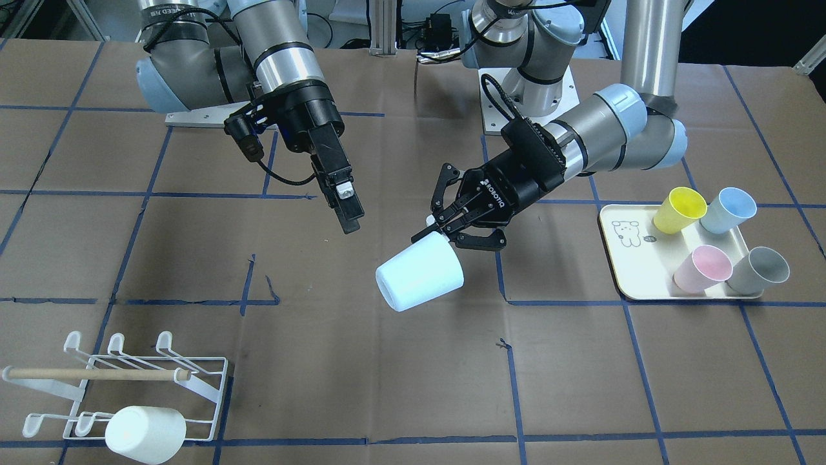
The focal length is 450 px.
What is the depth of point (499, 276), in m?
0.894
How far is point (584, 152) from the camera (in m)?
0.545
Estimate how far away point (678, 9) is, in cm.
60.9
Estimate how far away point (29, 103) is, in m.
1.055
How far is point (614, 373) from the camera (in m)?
0.805
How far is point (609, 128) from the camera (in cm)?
54.7
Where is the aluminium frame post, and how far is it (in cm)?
(383, 13), 109.3 cm
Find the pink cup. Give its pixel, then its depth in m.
(708, 266), 0.880 m
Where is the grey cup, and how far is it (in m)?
(761, 268), 0.882 m
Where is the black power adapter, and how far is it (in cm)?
(441, 33), 221.8 cm
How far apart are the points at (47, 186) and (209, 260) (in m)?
0.407
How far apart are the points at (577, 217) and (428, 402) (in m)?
0.506
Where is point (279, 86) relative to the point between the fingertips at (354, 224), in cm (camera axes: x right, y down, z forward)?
-8.4, -15.9, -2.2
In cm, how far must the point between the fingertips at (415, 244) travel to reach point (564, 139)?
21.5
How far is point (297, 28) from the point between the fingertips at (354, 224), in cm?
24.5
